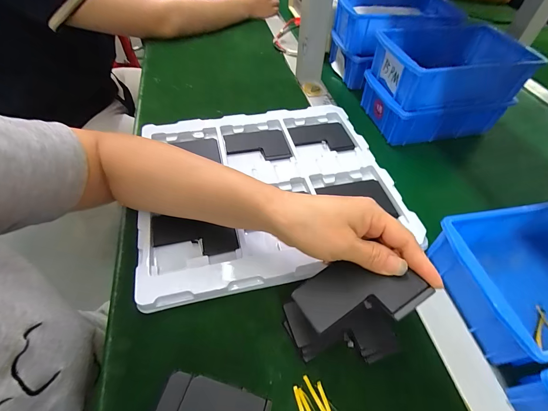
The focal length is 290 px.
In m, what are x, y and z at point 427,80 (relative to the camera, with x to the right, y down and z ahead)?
(0.199, -0.163, 0.374)

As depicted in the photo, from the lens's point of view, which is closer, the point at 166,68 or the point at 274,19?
the point at 166,68

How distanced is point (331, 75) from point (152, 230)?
1.566 ft

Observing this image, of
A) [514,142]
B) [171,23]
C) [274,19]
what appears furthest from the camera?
[274,19]

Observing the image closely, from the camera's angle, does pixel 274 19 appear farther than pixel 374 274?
Yes

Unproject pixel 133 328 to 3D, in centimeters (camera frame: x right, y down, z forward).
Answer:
(-13.2, 11.5, 27.0)

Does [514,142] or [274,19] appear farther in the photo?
[274,19]

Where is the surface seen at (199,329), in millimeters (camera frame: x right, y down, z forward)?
(-70, 118, 274)

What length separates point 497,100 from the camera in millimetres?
422

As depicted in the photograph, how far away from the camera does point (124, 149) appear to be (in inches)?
11.10

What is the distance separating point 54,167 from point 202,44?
1.619ft

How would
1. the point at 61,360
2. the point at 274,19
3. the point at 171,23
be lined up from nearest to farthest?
the point at 61,360 < the point at 171,23 < the point at 274,19

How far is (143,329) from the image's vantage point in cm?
27.0

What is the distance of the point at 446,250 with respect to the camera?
0.297m

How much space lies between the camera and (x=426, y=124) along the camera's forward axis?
0.431 m

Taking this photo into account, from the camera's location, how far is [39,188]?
0.766 ft

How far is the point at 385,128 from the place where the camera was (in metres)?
0.463

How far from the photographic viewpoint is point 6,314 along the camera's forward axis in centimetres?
19.3

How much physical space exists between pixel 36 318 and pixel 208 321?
5.24 inches

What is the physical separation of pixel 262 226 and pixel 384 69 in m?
0.347

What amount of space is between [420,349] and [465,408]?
54 millimetres

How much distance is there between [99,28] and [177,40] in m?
0.170

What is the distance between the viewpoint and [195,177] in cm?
26.8
